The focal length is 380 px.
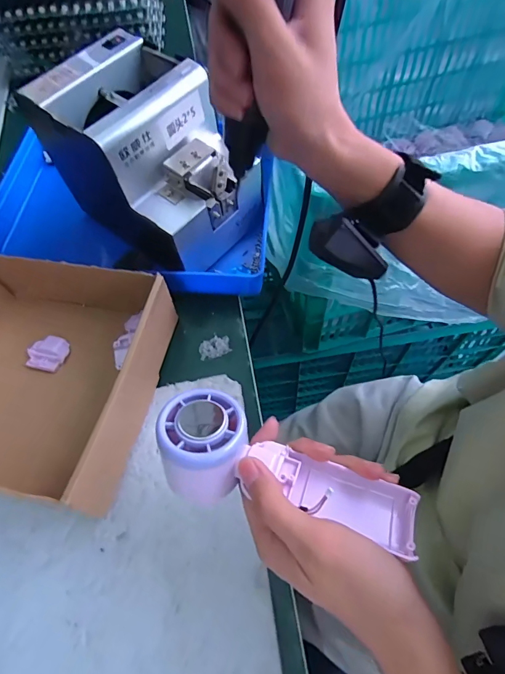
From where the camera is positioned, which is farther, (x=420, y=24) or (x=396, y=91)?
(x=396, y=91)

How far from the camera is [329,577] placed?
19.2 cm

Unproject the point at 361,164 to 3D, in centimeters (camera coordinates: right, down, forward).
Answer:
(7.4, -11.7, 26.0)

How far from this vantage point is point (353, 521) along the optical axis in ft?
0.757

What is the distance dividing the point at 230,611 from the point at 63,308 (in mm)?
321

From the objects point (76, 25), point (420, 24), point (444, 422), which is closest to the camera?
point (444, 422)

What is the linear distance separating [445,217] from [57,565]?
1.318 feet

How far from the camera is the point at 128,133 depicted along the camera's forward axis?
1.017 ft

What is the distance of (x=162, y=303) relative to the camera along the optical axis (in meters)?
0.364

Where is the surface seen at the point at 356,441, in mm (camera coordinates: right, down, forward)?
(112, 113, 415)

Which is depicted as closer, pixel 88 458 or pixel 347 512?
pixel 347 512

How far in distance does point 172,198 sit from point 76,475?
0.250m

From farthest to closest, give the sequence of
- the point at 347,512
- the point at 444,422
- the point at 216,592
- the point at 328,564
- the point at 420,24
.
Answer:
the point at 420,24 → the point at 444,422 → the point at 216,592 → the point at 347,512 → the point at 328,564

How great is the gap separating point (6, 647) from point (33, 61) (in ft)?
2.379

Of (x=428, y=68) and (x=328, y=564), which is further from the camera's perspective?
(x=428, y=68)

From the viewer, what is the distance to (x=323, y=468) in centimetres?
25.2

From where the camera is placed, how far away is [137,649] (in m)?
0.270

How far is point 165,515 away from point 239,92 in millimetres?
305

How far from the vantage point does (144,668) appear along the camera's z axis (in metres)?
0.265

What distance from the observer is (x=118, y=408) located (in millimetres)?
336

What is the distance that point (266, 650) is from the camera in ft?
0.882

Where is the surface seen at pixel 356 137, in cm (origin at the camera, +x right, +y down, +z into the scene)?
(6.9, -13.3, 25.5)

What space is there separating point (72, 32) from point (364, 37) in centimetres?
48.3
